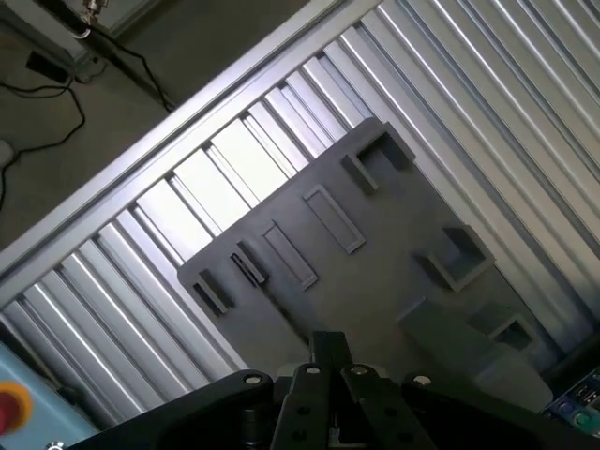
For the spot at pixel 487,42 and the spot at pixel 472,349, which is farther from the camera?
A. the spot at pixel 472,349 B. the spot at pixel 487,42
B. the spot at pixel 487,42

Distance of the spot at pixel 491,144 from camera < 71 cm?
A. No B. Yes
B. Yes

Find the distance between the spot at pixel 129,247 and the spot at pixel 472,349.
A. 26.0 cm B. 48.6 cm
A. 26.0 cm

